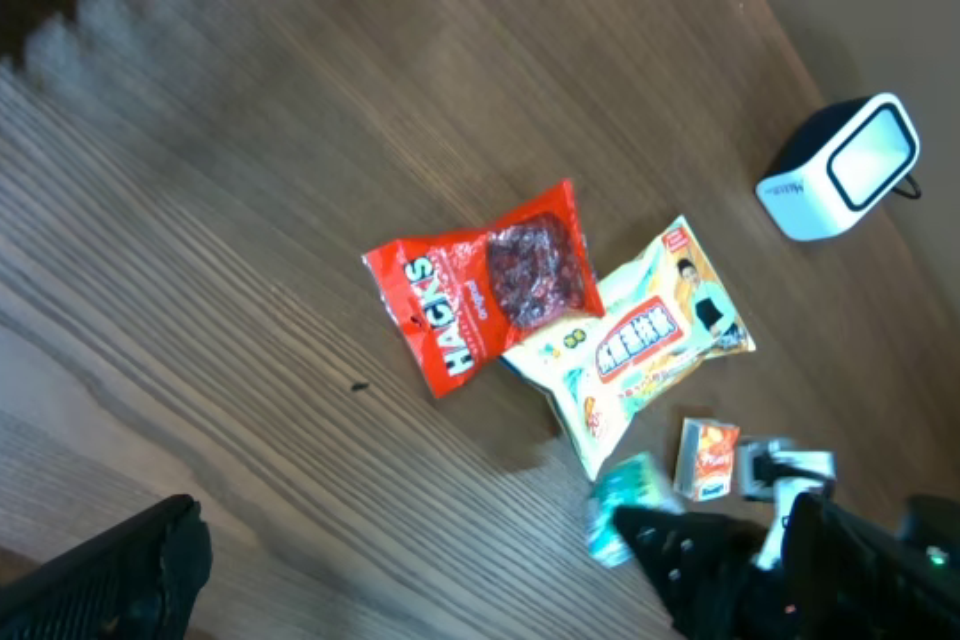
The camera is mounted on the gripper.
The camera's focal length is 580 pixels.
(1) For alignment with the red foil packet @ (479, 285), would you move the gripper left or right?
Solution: left
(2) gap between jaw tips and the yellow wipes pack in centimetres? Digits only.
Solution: 38.6
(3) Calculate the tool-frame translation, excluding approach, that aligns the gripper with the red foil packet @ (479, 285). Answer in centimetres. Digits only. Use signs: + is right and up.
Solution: (-1.3, -8.5)
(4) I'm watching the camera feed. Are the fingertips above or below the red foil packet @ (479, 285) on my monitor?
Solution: below
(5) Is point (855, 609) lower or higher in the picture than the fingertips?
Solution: lower
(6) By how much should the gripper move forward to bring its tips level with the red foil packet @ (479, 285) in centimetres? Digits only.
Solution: 30.9
